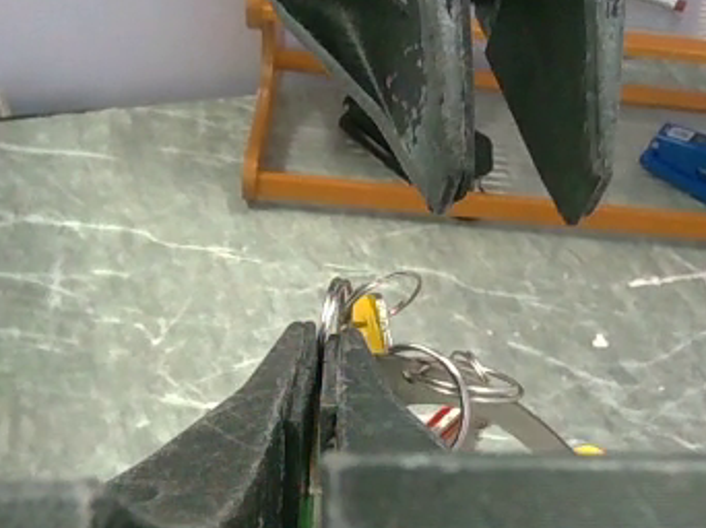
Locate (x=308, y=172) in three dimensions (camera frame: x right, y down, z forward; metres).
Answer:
(-0.038, -0.079, 0.692)

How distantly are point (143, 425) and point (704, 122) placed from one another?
581 mm

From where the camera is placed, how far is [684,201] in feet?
2.29

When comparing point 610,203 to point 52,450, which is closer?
point 52,450

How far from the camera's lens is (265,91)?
69.1cm

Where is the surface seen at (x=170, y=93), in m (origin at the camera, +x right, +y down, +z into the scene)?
(-0.176, -0.164, 0.779)

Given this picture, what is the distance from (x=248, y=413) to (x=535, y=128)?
0.09 metres

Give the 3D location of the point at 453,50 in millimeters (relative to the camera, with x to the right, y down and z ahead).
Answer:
(17, -37, 138)

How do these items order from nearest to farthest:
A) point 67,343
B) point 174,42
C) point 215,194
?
point 67,343
point 215,194
point 174,42

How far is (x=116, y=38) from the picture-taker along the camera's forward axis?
0.72m

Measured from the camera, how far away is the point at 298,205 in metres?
0.67

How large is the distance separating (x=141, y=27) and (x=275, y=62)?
0.410 ft

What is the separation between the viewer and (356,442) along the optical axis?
0.09m

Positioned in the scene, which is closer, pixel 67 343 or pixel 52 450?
pixel 52 450

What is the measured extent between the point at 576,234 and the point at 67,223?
411 millimetres

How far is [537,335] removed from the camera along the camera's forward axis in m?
0.60

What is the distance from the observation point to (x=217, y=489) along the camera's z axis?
0.07m

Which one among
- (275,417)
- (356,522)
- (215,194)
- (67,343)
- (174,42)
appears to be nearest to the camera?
(356,522)

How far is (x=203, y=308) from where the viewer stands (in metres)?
0.59

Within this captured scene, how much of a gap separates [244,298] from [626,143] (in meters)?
0.39

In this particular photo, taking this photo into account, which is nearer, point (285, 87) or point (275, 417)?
point (275, 417)

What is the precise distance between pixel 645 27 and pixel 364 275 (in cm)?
28.1

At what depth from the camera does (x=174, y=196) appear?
26.20 inches
